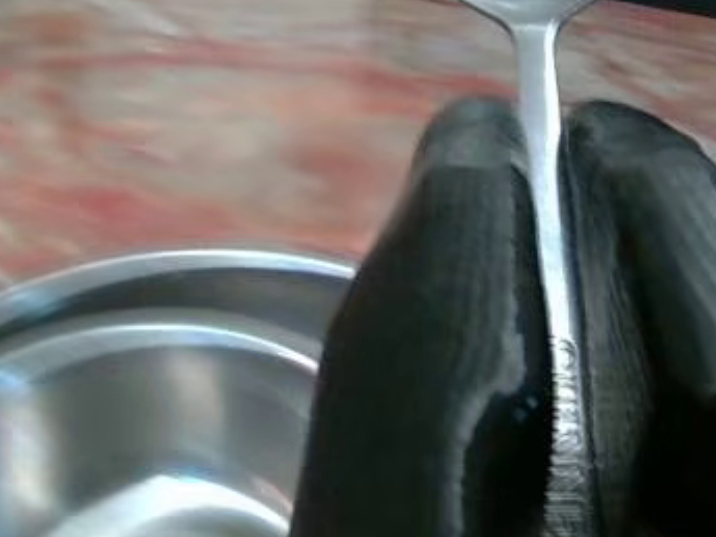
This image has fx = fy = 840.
1. Compute the depth of pixel (380, 253) in camera coordinates. Give it in centimetres. Format: JSON
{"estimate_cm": 7.5}
2. Estimate depth: pixel (264, 297). Give it in centimetres. Format: JSON
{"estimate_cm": 24.5}
3. Tell me which of pixel (154, 202) and pixel (177, 63) is more distant from the lens. Format: JSON
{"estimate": "pixel (177, 63)"}
4. Now determine: pixel (88, 430) or pixel (331, 187), which is farther from the camera? Format: JSON
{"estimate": "pixel (331, 187)"}
5. Need depth of pixel (372, 183) from the camera. Give it in centimetres. Format: JSON
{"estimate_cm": 40.9}
6. How far are pixel (331, 187) and pixel (264, 297) from each other? Give it in centimetres. Format: JSON
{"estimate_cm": 16.3}
